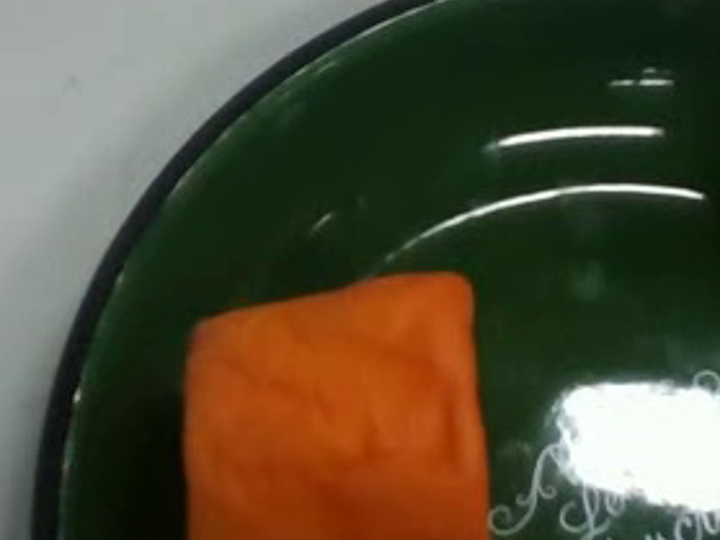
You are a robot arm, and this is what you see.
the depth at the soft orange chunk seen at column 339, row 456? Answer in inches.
9.4 inches
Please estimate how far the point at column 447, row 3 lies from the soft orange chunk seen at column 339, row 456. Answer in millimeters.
103 millimeters
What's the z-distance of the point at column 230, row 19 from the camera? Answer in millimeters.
336 millimeters
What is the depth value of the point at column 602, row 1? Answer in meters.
0.309 meters
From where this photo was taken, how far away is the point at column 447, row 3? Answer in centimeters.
30.2 centimeters
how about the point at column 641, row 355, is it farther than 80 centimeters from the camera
no
